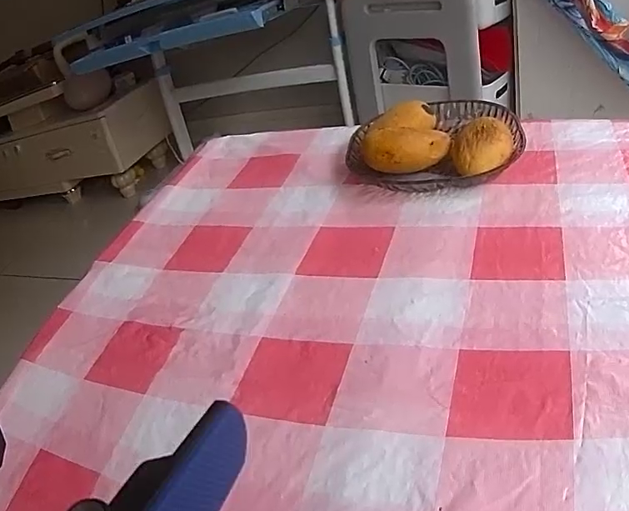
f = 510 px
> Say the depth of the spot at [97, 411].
0.271 metres.
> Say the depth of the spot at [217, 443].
0.104 metres.
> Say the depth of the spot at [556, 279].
0.265 metres.
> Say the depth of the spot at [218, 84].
1.455 metres.
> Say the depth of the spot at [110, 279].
0.378 metres.
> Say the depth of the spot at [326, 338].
0.277 metres.
